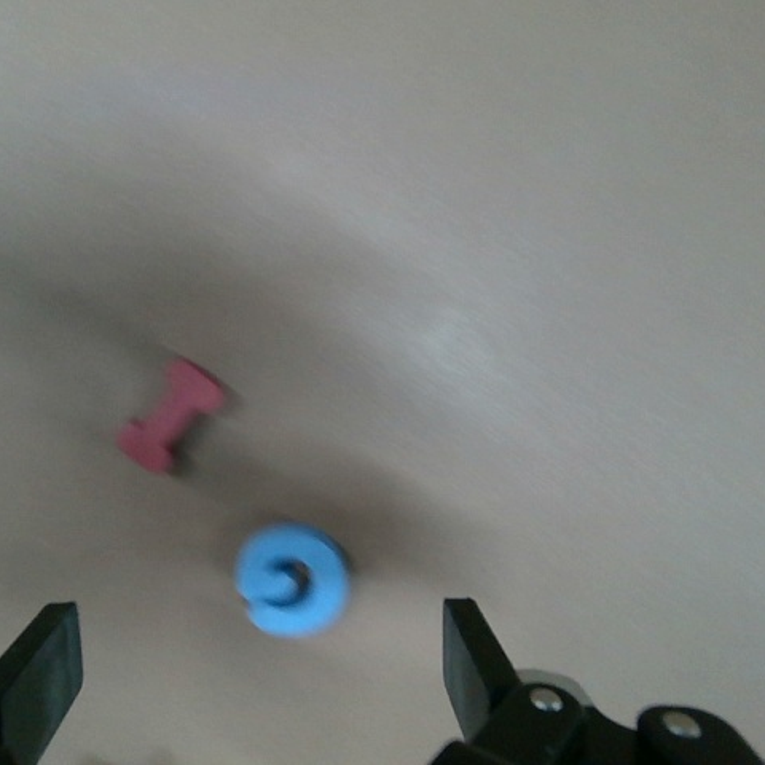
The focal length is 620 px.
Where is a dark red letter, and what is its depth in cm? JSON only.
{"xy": [172, 416], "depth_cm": 17.7}
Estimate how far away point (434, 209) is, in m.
0.18
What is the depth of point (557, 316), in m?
0.18
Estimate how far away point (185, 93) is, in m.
0.17
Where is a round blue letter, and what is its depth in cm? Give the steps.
Location: (292, 580)
Edge pixels: (274, 524), (310, 633)
Size in the image = √((310 - 274)² + (633 - 524)²) = 115 px
True size ≈ 3.4 cm
Depth = focal length · true size / size in the image = 620 · 3.4 / 115 = 18.3 cm
